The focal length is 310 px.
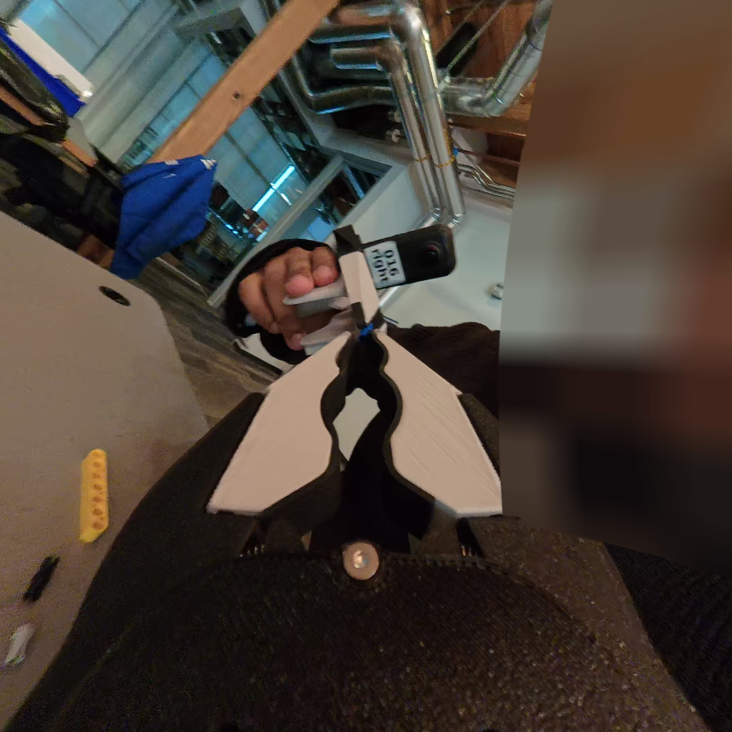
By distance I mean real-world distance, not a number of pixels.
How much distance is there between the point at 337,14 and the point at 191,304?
2.67 meters

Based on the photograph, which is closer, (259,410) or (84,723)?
(84,723)

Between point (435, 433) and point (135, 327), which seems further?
point (135, 327)

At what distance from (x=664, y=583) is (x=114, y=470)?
344 millimetres

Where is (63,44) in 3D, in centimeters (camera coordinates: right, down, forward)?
(-404.2, -430.2, 410.8)

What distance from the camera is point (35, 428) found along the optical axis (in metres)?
0.17

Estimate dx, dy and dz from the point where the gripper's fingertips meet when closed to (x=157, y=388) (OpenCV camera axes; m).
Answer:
(-0.198, 0.036, 0.138)

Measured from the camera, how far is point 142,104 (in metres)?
4.44

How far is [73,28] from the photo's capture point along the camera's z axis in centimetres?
408.5

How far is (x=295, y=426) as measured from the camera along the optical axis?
0.276 ft

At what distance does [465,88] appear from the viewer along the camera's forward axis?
2.21 meters

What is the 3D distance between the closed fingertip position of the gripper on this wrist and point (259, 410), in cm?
7.5

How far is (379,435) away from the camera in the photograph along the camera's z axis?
14.73 inches

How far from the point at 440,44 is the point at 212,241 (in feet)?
12.89

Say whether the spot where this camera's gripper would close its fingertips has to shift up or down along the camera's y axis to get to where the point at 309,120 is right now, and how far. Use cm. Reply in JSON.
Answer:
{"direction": "up", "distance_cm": 293.9}

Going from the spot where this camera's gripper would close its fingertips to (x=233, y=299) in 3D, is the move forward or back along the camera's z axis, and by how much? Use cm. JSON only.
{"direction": "forward", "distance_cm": 12.4}

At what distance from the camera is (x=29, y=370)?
20.2cm

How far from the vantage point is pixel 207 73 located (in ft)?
14.61

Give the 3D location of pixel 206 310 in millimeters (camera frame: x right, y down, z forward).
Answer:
(-1790, -624, 3453)

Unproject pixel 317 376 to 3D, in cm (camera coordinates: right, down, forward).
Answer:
(-1.6, 0.3, 10.4)

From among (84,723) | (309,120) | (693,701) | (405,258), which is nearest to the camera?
(84,723)

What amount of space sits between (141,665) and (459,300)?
304.9 cm

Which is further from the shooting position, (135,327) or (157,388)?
(135,327)

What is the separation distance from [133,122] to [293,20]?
12.913ft

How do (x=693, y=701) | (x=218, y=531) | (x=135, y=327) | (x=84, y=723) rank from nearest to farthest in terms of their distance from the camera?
(x=84, y=723) → (x=218, y=531) → (x=693, y=701) → (x=135, y=327)

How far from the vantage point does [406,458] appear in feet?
0.25

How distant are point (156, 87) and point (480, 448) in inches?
263.68
